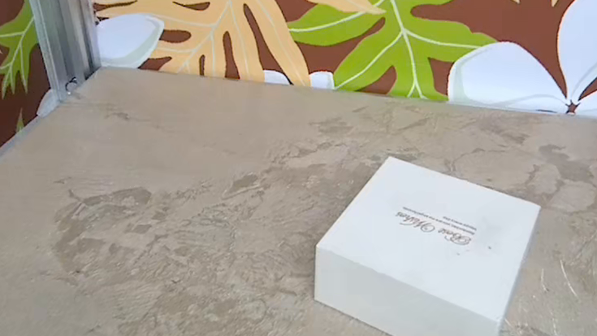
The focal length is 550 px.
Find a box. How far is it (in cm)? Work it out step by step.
Position in the image: (419, 256)
Endpoints: (328, 230), (512, 291)
Size in the image = sqrt((512 - 328)^2 + (291 - 230)^2) = 194 px
Real size ≈ 9.1 cm
Distance from the camera = focal length * real size / size in the image = 550 * 9.1 / 194 = 25.8 cm
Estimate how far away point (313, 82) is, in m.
0.531
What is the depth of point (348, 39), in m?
0.506
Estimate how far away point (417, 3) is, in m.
0.481
